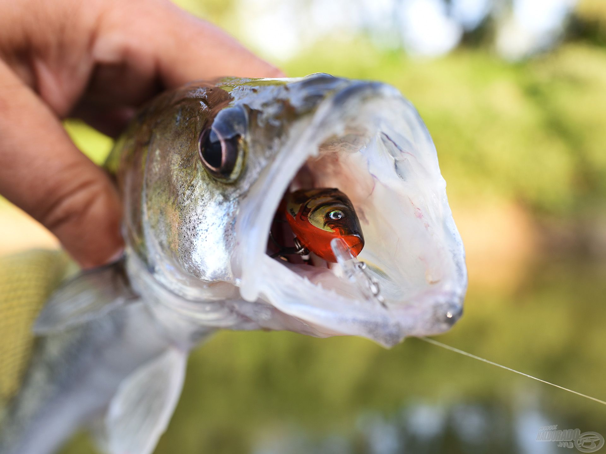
<question>Looking at the picture, what's the actual width of the fishing lure seen at (323, 221)? Use centimeters.</question>
<answer>1.6 centimeters</answer>
